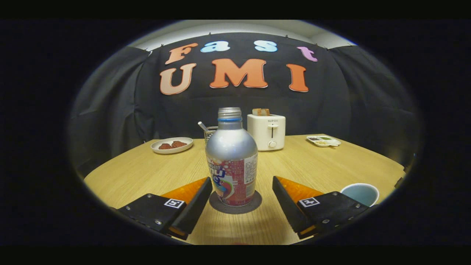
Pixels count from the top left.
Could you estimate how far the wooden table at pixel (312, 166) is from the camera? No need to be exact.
Around 32 centimeters.

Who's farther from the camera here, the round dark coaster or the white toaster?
The white toaster.

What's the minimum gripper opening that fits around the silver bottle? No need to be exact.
Around 7 centimeters.

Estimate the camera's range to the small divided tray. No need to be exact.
Around 50 centimeters.

